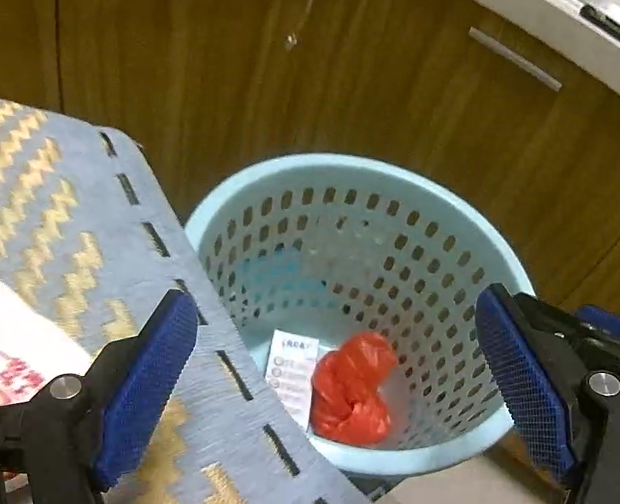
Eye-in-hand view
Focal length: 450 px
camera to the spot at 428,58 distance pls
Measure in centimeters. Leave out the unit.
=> 58.3
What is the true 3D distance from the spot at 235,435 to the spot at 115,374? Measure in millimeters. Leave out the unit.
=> 104
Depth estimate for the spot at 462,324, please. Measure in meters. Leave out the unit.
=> 0.396
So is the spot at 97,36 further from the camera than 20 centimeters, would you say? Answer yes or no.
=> yes
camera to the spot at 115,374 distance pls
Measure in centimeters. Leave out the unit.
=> 8.4
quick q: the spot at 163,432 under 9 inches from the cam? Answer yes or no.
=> yes
